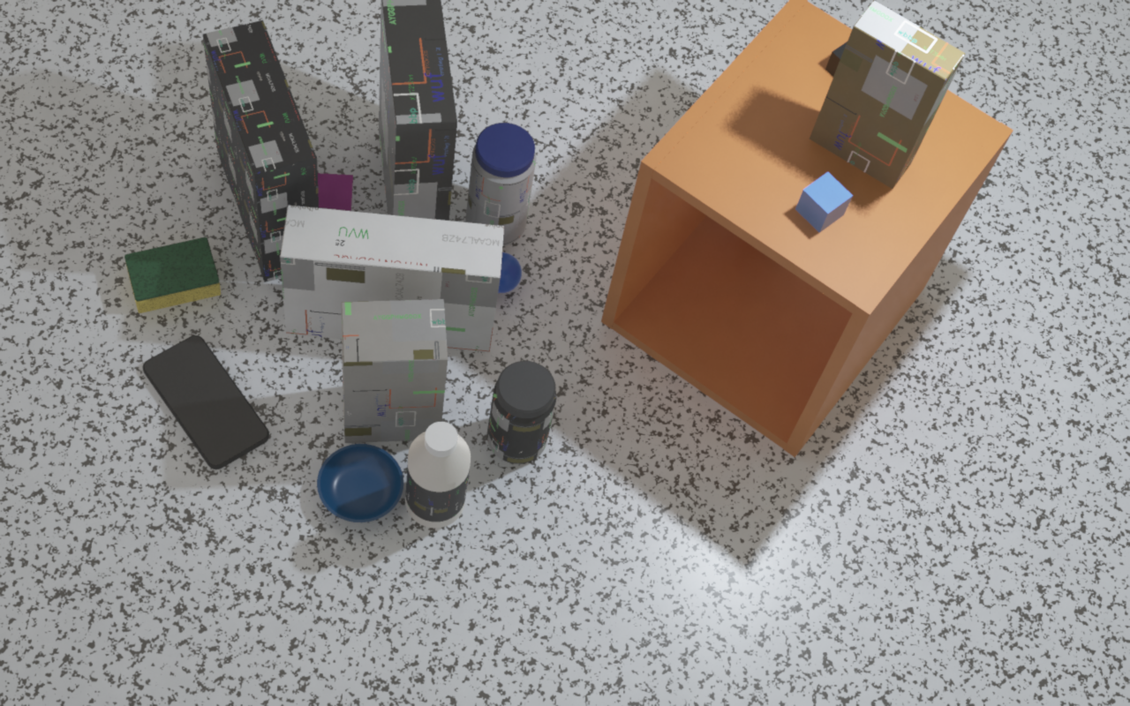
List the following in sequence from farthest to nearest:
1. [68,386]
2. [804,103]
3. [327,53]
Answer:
[327,53], [68,386], [804,103]

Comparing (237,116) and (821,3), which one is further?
(821,3)

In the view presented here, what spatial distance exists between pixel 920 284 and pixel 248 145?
0.70 metres

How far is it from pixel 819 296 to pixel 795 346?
0.07 m

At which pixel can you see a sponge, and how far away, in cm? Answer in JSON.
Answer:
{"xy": [172, 274], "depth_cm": 175.5}

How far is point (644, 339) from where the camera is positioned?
5.896 ft

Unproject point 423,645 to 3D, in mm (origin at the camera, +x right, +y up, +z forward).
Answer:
(-134, -277, 1628)

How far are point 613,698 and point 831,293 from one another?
1.430 ft

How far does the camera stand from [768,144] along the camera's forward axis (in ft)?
5.20

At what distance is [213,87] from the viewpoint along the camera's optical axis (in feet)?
5.70

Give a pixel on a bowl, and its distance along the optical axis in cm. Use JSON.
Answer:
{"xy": [360, 483], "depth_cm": 169.6}

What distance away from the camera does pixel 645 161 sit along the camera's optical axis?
156.0cm

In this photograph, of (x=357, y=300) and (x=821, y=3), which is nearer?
(x=357, y=300)

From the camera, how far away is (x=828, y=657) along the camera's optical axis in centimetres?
166.5

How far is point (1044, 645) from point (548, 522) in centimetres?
50.4

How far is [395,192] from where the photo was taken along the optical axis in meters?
1.73

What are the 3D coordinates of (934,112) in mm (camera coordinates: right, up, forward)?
(323, 211, 1505)

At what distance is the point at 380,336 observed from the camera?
1587mm

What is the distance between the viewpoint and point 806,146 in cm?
158.8
